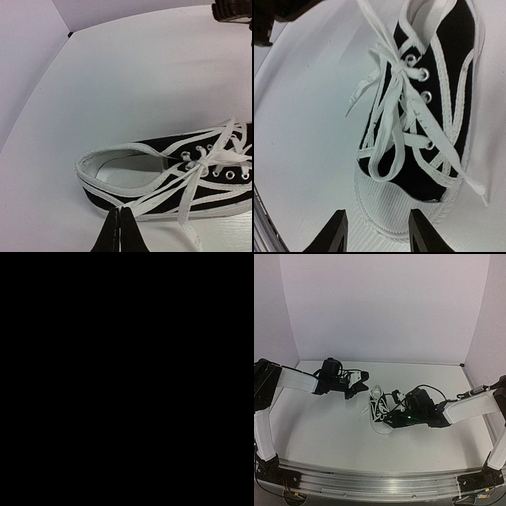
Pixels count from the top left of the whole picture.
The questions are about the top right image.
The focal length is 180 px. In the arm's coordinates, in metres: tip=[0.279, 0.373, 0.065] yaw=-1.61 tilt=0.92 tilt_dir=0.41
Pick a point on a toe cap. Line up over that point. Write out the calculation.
Toe cap: pixel (399, 210)
Going straight down, the gripper lands at: (399, 211)
Offset right in the image: about -0.001 m
Offset up in the image: about 0.002 m
Image right, in the arm's axes = (cos(yaw), sin(yaw)) = (cos(-1.61), sin(-1.61)) = (-0.039, -0.999)
Image up, in the arm's axes = (-sin(yaw), cos(yaw)) = (0.999, -0.039)
Move = offset right * image right + offset up * image up = -0.001 * (-0.039, -0.999) + 0.002 * (0.999, -0.039) = (0.002, 0.001) m
Target = tip + move = (0.279, 0.373) + (0.002, 0.001) = (0.281, 0.374) m
Length of the move = sqrt(0.002^2 + 0.001^2) = 0.002 m
Already lined up (within 0.02 m)? 0.002 < 0.02, so yes
